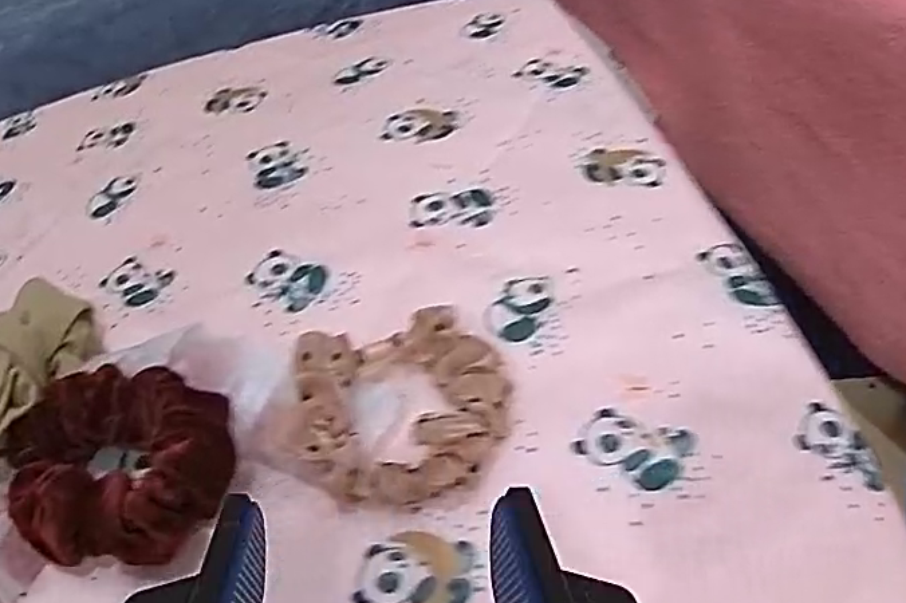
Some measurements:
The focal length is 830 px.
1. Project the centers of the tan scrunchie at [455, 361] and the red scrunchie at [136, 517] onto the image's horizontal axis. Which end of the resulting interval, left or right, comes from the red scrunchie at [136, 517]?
Left
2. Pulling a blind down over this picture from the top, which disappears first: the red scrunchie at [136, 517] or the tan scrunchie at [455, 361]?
The tan scrunchie
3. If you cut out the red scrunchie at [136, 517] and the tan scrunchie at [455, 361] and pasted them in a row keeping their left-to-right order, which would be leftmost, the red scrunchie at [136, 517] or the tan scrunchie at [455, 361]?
The red scrunchie
